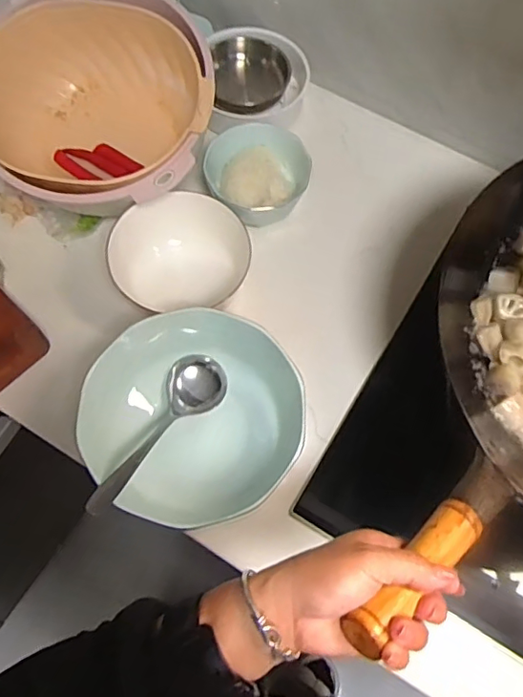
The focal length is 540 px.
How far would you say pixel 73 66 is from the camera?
0.660m

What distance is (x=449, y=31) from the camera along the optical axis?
0.620 m

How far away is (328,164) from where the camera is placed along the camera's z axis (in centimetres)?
72.6

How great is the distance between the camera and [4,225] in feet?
2.201

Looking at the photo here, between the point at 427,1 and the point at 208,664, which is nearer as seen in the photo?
the point at 208,664

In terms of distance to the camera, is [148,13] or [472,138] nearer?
[148,13]

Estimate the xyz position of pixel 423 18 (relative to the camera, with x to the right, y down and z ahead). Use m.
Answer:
(0.186, -0.380, 0.625)

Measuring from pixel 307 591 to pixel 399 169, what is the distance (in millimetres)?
580

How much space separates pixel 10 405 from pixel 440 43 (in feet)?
2.119

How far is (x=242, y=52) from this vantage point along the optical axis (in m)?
0.742

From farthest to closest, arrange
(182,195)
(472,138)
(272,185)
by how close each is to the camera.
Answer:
(472,138), (272,185), (182,195)

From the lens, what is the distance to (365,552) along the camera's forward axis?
327 millimetres

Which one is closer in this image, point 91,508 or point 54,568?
point 91,508

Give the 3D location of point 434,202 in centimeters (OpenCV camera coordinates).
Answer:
(22.4, -18.8, 70.0)

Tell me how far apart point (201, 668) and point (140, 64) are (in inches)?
25.09

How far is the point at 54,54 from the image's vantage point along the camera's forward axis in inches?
25.42

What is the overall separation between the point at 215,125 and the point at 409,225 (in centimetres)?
28.2

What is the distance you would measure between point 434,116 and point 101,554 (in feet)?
3.485

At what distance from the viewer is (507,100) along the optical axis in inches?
26.01

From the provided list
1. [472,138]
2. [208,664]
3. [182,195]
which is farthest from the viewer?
[472,138]

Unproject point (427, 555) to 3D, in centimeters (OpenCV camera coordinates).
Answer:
(10.7, 13.4, 35.1)

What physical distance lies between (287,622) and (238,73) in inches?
27.49

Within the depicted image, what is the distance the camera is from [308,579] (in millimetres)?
322
